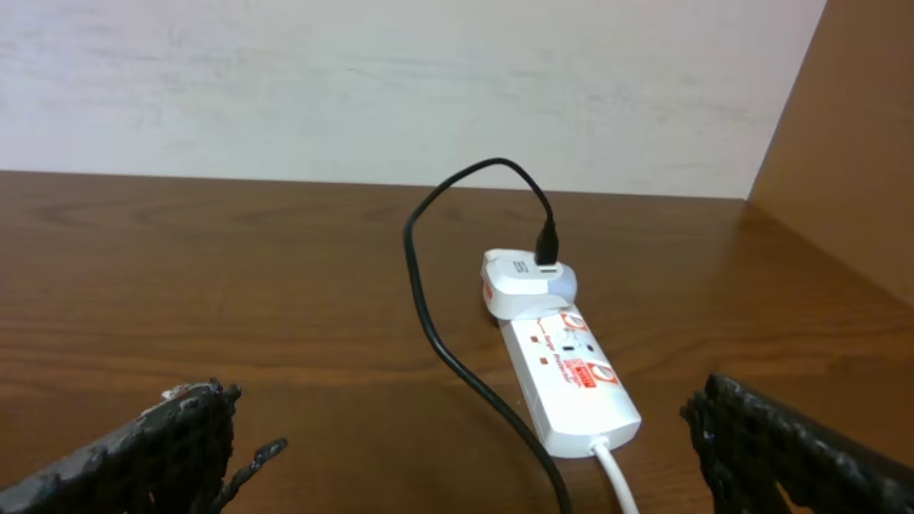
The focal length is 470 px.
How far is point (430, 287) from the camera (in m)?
0.426
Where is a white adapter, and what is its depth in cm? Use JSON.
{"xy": [586, 414], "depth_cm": 28.3}
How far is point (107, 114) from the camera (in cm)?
52.5
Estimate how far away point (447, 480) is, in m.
0.263
